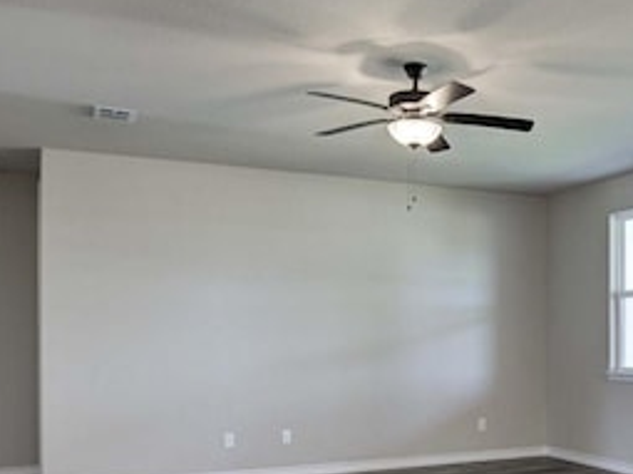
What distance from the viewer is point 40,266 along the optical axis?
6386 millimetres

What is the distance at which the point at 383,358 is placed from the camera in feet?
23.3

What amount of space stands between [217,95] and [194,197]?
2016 millimetres

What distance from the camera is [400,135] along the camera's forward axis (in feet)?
13.6

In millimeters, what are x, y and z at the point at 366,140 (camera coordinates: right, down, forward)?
(399, -702, 5826)

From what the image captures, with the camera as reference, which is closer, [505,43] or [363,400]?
[505,43]

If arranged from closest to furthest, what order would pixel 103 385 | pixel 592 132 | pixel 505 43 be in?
pixel 505 43 → pixel 592 132 → pixel 103 385

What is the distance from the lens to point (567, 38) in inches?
145

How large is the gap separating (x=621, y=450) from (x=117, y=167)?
492cm

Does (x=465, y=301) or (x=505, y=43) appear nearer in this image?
(x=505, y=43)

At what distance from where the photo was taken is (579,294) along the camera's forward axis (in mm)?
7185

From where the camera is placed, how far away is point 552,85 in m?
4.37

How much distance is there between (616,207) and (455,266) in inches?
65.1

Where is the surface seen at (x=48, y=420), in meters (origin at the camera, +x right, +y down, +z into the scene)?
(-2.01, 1.44, 6.25)

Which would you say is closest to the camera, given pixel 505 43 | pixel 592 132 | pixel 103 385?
pixel 505 43

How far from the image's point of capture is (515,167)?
649cm

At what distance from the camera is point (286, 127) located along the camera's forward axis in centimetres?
559

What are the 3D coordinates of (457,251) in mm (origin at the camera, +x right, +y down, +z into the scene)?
(1410, 146, 7461)

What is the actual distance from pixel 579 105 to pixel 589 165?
179cm

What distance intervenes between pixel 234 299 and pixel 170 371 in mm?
801

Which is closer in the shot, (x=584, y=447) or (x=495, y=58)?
(x=495, y=58)

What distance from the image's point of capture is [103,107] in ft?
17.3

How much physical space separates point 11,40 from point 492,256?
15.6 ft
